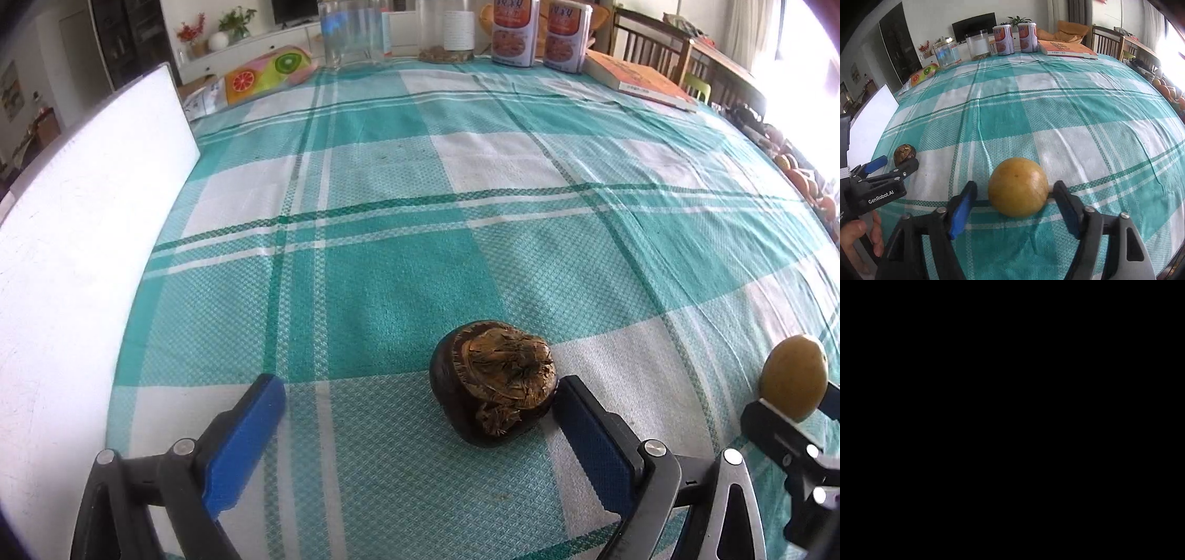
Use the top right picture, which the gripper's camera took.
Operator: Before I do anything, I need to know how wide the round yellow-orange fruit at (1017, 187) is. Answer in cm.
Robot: approx. 4.5 centimetres
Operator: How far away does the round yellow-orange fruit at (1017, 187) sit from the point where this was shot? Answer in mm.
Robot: approx. 82 millimetres
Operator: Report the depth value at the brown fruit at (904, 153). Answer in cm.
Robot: approx. 14.2 centimetres
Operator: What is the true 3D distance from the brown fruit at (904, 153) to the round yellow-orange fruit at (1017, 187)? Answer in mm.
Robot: approx. 172 millimetres
